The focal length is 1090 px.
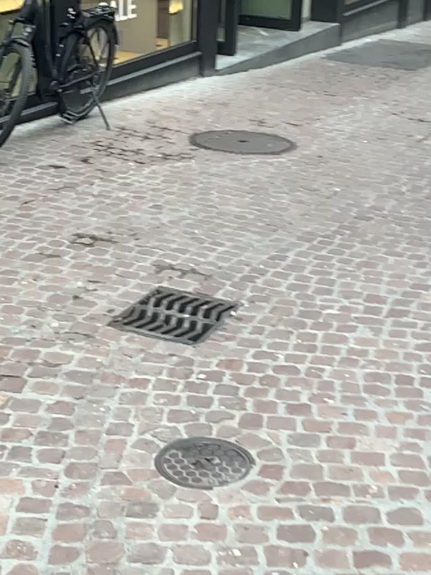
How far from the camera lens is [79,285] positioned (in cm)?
461

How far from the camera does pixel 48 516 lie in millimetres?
2923

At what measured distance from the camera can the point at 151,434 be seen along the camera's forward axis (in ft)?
11.1

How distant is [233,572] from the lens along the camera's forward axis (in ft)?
8.91

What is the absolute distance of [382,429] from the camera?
3464 mm

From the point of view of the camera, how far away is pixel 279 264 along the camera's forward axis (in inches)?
195

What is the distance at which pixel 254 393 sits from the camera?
3.70m
